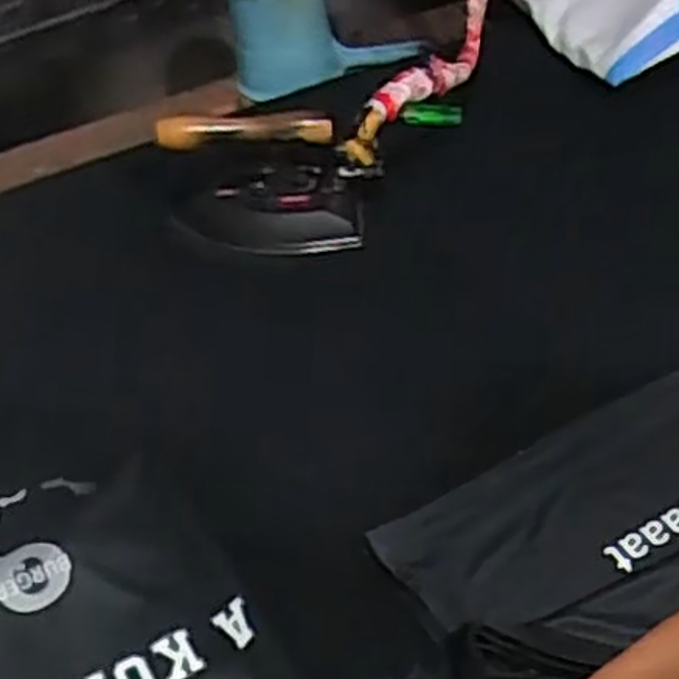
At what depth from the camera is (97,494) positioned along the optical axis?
0.76 metres

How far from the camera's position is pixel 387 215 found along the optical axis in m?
1.08

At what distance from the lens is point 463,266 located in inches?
42.73

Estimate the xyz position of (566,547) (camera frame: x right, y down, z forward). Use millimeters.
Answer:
(177, 162, 724)

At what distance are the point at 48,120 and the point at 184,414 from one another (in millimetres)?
754

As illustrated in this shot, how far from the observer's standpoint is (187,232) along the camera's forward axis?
1.00m

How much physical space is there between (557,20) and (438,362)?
52.9cm

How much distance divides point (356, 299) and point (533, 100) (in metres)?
0.37

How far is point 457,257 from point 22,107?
2.657ft

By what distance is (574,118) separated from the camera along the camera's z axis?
1.22m

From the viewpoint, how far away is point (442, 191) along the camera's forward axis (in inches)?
44.44

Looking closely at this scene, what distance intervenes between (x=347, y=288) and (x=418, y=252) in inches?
3.41

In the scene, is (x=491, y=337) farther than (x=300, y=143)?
Yes

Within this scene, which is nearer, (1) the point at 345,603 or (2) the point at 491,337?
(1) the point at 345,603

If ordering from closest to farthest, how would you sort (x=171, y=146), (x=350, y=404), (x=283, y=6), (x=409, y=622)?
(x=409, y=622), (x=171, y=146), (x=350, y=404), (x=283, y=6)

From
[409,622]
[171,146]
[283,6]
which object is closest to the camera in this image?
[409,622]

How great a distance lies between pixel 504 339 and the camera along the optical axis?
1.12m

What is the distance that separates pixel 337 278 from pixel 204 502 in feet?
1.23

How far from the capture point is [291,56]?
1.30 meters

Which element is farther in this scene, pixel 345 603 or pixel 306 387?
pixel 306 387

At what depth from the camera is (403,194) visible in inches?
42.94

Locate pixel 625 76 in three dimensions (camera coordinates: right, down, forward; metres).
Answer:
(0.340, -0.307, 1.164)

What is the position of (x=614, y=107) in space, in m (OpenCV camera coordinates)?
(0.345, -0.285, 1.223)
